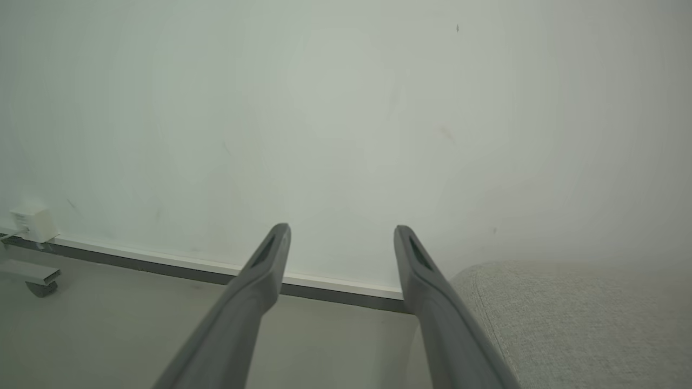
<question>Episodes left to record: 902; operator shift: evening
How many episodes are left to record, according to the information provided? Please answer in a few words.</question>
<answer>902 episodes</answer>
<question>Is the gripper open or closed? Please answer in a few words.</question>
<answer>The gripper is open.</answer>
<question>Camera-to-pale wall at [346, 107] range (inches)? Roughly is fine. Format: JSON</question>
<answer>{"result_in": 18}</answer>
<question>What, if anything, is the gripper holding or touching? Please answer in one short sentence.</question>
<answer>The gripper is not holding anything.</answer>
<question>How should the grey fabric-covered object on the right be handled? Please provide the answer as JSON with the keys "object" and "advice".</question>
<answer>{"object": "grey fabric-covered object", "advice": "Approach it slowly and press only gently, so that the fingertips do not snag or tear the fabric."}</answer>
